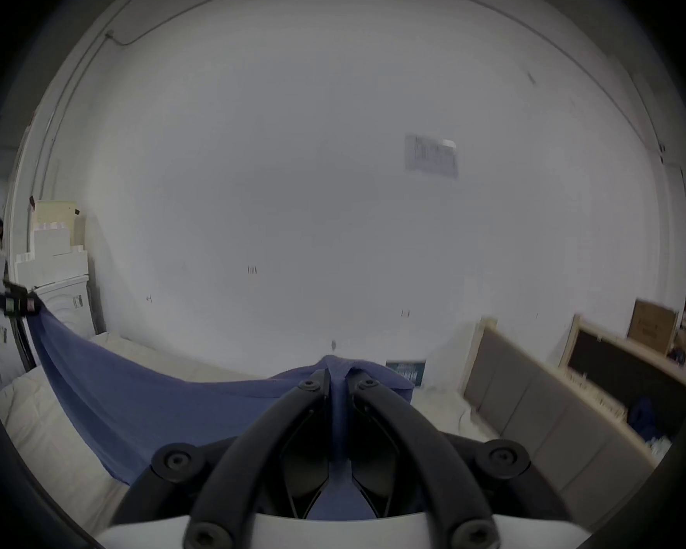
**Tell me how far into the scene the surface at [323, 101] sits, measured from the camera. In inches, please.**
Its depth is about 27.4 inches.

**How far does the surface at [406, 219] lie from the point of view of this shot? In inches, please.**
29.6 inches, roughly.

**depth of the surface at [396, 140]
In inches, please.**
27.9 inches.

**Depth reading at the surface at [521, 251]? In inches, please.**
Roughly 29.0 inches from the viewpoint.

